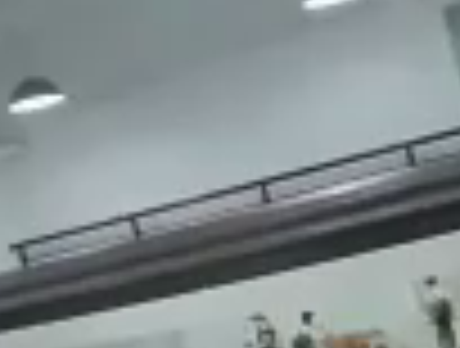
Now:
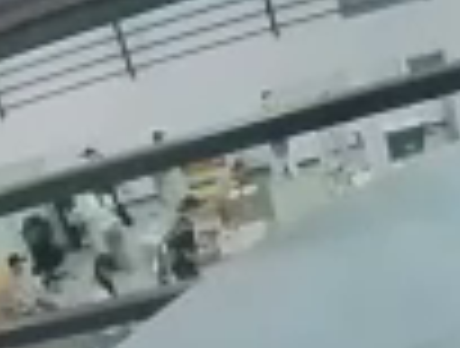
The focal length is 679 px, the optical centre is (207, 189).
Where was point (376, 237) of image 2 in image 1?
out of view
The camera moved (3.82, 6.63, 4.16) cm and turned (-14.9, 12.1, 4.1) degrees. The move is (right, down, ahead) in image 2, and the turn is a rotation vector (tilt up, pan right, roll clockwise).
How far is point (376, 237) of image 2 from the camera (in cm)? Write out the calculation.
Match in image 1: out of view, so can't triangulate
Estimated depth ≈ 42.8 cm
